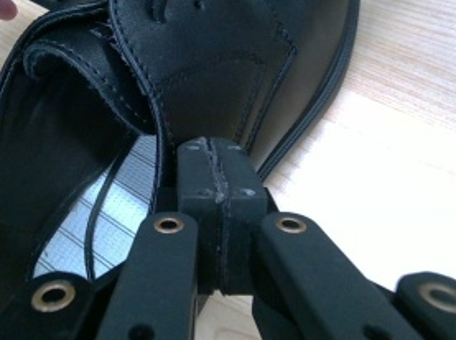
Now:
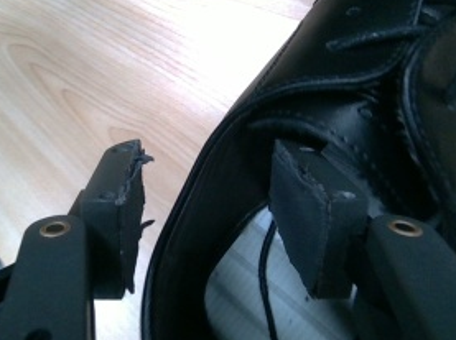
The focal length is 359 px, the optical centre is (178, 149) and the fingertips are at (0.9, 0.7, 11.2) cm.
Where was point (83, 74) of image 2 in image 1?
out of view
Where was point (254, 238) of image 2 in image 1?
[83, 215]
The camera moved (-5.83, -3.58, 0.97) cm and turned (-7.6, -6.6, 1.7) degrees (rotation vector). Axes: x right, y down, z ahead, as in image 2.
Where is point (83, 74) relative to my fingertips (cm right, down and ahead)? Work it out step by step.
In image 1: out of view, so can't triangulate
Estimated depth ≈ 27.0 cm
Right of the camera = (x − centre x) × depth / focal length = (83 − 178) × 27.0 / 359 = -7.1 cm
Down from the camera = (y − centre y) × depth / focal length = (74 − 149) × 27.0 / 359 = -5.6 cm
Offset = (right, down, depth) − fingertips = (-7.1, -5.6, 27.0) − (0.9, 0.7, 11.2) = (-8.0, -6.3, 15.8) cm
Is that point where the fingertips would close? no
